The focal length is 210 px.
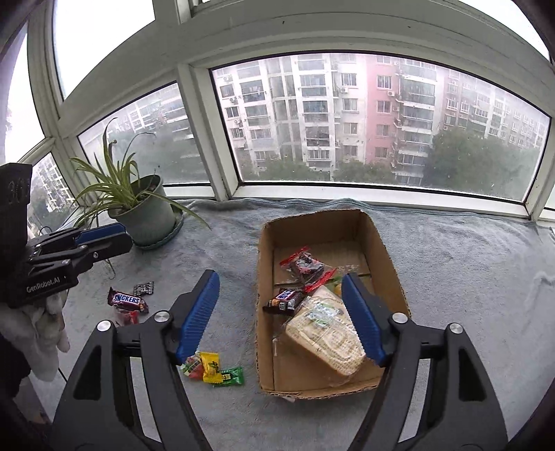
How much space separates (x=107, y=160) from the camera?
1.066 feet

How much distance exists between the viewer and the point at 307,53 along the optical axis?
0.919 feet

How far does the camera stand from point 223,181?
1.557 ft

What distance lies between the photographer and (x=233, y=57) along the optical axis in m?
0.286

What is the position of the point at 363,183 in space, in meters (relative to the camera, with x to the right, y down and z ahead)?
(0.185, -0.079, 0.437)

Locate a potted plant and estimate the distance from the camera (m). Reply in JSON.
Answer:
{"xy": [146, 212], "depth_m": 0.373}

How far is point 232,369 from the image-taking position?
0.226 metres

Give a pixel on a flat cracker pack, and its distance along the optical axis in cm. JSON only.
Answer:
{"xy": [326, 338], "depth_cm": 20.9}

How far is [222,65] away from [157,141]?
285mm

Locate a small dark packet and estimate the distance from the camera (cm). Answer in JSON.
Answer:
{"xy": [144, 288], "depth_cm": 33.6}

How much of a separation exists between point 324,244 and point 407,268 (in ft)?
0.500

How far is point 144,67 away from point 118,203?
0.291m

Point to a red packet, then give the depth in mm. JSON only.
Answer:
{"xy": [128, 316], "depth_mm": 263}

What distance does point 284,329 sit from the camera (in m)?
0.235

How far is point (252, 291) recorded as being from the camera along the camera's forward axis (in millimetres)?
320

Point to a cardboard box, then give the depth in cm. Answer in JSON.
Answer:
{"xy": [389, 264], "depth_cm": 25.3}

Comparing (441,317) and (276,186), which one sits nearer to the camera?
(441,317)

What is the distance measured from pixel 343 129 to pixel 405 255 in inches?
10.20

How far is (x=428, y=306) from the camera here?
24.4 cm

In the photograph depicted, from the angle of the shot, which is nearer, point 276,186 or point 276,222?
point 276,222

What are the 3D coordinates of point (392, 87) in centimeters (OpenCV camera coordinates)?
(20.2, -23.4, 28.6)

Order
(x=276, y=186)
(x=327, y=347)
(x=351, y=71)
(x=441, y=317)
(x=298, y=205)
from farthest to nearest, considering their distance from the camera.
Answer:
(x=276, y=186) → (x=298, y=205) → (x=351, y=71) → (x=441, y=317) → (x=327, y=347)
